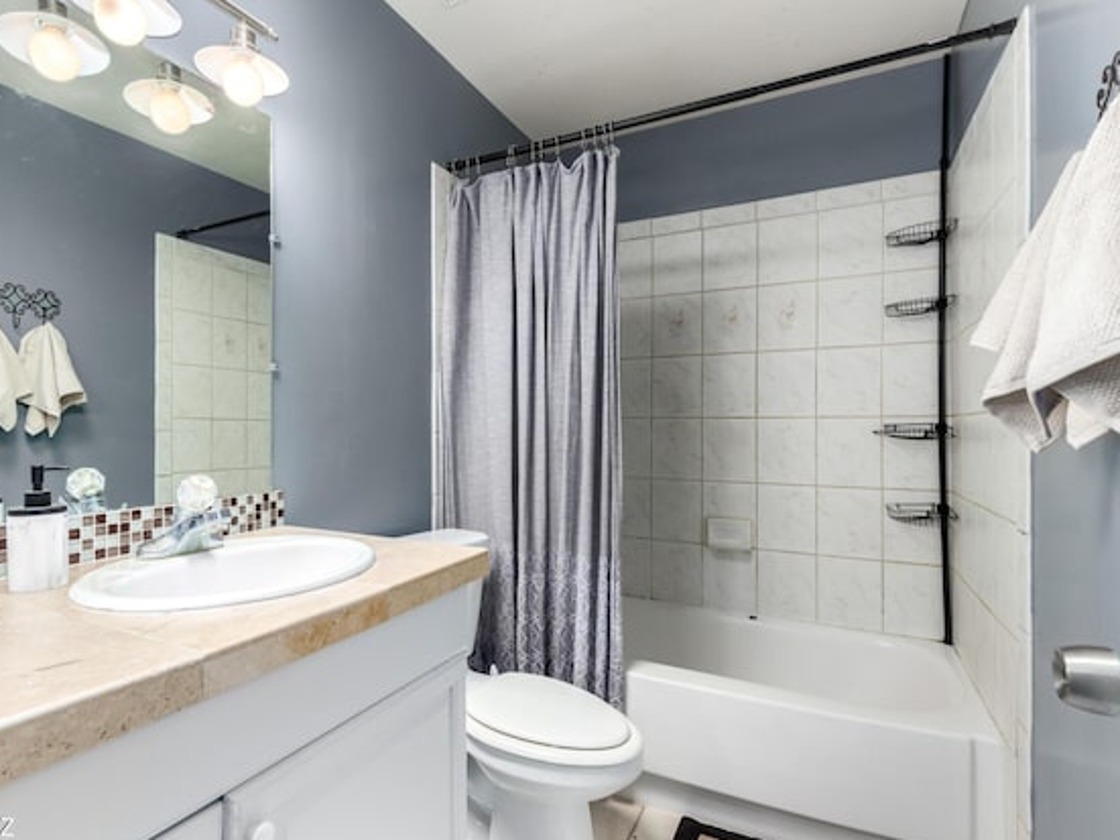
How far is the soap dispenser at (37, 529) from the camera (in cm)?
84.8
